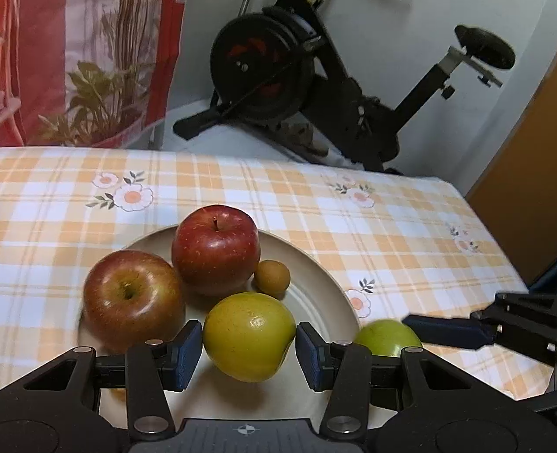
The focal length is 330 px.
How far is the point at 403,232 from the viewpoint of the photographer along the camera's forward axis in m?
0.386

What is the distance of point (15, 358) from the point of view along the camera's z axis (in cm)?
15.3

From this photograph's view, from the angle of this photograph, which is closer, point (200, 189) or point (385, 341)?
point (385, 341)

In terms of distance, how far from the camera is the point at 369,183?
0.447 m

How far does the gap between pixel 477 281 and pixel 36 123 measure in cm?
79.5

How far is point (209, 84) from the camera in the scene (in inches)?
57.62

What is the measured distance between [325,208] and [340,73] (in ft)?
2.874

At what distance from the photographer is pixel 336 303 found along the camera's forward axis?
248 millimetres

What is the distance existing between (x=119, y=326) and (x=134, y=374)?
0.091 meters

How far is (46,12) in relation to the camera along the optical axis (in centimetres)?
36.6

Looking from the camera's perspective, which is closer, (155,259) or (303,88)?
(155,259)

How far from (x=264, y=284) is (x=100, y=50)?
0.639 meters

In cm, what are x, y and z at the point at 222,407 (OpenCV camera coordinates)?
(-3.3, 11.4, 18.3)

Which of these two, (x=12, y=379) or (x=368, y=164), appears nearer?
(x=12, y=379)

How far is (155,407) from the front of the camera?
6.3 centimetres

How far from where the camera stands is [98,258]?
23.1 cm

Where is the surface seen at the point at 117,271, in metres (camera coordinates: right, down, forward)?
(-0.089, 0.024, 0.164)

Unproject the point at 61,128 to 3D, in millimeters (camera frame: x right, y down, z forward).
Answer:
(-455, -221, 565)

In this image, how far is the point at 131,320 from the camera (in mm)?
156

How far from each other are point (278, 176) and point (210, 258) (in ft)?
0.676

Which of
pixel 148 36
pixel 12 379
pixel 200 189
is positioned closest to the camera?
pixel 12 379

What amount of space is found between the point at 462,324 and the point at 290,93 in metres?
1.169

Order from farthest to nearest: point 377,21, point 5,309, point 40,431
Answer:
point 377,21 > point 5,309 > point 40,431
